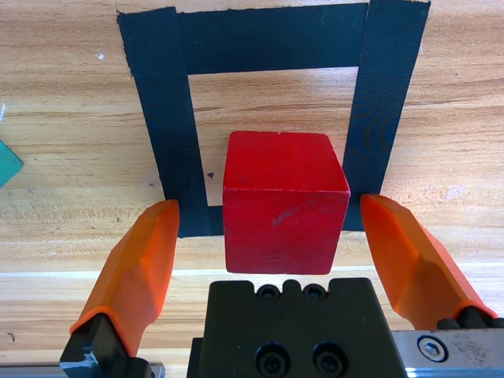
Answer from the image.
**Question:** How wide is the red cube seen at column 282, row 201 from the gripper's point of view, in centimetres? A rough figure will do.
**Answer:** Roughly 4 cm.

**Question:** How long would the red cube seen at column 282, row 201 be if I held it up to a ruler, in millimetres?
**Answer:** Somewhere around 55 mm.

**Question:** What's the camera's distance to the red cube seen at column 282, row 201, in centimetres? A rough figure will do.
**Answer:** Looks like 10 cm.

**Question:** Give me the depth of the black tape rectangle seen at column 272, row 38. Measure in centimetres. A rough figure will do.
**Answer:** Looks like 11 cm.

